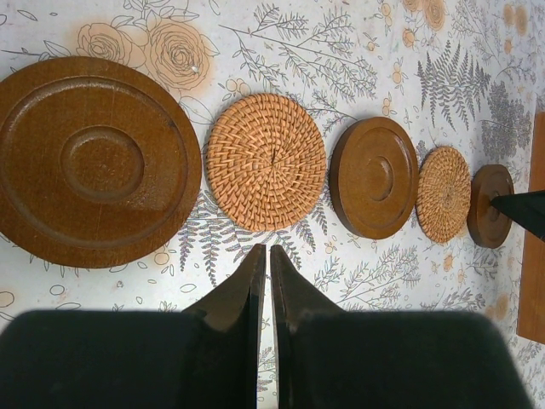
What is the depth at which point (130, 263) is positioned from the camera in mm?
193

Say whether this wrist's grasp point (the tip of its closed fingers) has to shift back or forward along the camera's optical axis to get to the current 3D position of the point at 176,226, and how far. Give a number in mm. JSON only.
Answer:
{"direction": "forward", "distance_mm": 47}

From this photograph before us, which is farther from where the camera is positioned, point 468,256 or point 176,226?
point 468,256

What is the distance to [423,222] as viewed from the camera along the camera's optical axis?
34.5cm

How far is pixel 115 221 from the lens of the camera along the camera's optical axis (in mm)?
179

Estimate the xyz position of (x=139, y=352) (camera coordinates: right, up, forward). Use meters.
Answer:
(-0.013, -0.014, 0.031)

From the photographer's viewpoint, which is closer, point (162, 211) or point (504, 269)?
point (162, 211)

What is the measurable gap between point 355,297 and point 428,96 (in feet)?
0.729

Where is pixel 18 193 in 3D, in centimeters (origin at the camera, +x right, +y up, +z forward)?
(-12.1, 0.7, 15.4)

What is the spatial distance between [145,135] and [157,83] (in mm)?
29

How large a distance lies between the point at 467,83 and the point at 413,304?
0.869ft

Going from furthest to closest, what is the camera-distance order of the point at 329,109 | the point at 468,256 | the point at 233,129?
the point at 468,256, the point at 329,109, the point at 233,129

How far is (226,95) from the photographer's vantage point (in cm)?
22.0

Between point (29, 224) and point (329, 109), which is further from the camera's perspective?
point (329, 109)

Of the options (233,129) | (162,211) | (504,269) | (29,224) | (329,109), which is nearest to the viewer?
(29,224)

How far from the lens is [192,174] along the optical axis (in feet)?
0.654

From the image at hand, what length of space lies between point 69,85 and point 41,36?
0.095 ft

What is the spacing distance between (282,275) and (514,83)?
52.2 cm

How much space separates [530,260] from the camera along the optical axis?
0.502 m

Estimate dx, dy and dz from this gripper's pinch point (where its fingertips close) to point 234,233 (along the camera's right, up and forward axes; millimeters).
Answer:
(-24, 2, 81)

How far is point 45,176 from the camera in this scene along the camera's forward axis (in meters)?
0.160

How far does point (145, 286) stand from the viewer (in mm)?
199

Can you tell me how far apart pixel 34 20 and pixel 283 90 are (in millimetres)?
150

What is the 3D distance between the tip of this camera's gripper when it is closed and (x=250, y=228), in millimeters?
82

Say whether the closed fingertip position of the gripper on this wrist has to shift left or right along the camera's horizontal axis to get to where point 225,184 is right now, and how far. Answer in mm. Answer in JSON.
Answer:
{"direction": "left", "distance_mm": 29}

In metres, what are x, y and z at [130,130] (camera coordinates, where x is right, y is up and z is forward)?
(-0.079, 0.043, 0.181)

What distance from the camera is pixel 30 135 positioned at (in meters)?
0.156
